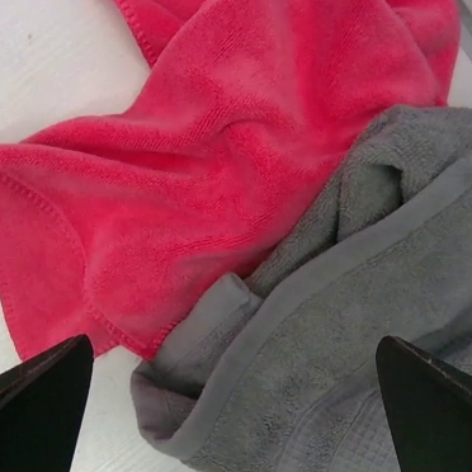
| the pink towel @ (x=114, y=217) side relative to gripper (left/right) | left |
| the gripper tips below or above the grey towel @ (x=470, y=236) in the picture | below |
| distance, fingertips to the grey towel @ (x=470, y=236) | 12.6cm |
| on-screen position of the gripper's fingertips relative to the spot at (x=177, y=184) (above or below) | below |
